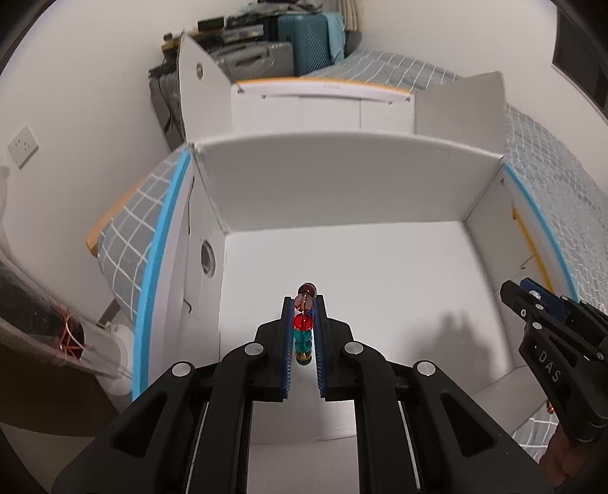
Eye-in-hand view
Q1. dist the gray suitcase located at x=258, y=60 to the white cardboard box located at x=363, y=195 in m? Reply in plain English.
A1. The vector from the gray suitcase located at x=258, y=60 to the white cardboard box located at x=363, y=195 has a length of 0.622 metres.

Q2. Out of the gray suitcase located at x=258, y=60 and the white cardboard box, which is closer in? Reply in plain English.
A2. Of the two, the gray suitcase located at x=258, y=60 and the white cardboard box, the one nearest the camera is the white cardboard box.

